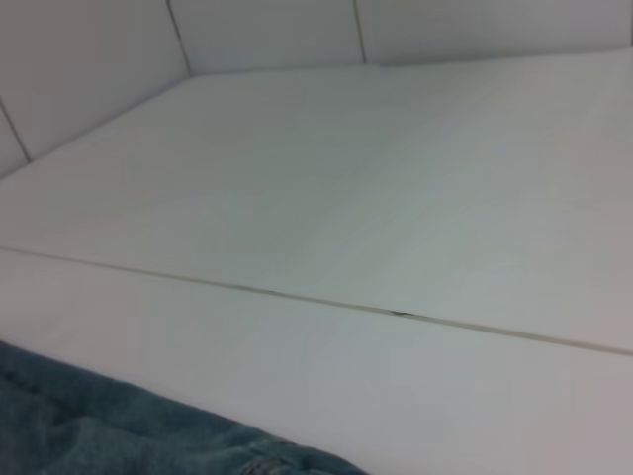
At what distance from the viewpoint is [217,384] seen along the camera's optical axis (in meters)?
0.39

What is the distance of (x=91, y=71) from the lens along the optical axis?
96.1cm

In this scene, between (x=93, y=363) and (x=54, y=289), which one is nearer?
(x=93, y=363)

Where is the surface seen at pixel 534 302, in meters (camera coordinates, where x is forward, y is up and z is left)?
(0.391, -0.041, -0.137)

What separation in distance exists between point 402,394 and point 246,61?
0.85 metres

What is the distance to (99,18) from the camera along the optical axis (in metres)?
0.95

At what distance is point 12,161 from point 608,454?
870mm

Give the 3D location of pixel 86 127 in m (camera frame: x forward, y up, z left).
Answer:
(0.976, 0.181, 0.381)

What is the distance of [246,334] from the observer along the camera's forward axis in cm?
42.8

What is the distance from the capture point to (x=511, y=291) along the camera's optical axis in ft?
1.33

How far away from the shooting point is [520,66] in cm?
82.9

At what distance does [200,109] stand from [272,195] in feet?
1.37

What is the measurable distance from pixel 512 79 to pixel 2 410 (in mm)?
683

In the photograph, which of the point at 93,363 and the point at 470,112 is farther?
the point at 470,112

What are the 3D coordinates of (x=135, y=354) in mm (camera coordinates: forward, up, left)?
(439, -84, 137)

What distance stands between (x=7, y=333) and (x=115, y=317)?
97 millimetres

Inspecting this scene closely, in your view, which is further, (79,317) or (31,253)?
(31,253)

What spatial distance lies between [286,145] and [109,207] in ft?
0.74

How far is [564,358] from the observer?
1.126ft

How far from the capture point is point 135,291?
20.46 inches

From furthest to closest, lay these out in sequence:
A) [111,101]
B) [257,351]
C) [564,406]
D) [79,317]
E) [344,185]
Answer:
[111,101]
[344,185]
[79,317]
[257,351]
[564,406]

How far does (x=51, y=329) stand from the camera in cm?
49.7

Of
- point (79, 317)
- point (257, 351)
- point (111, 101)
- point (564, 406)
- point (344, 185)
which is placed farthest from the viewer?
point (111, 101)
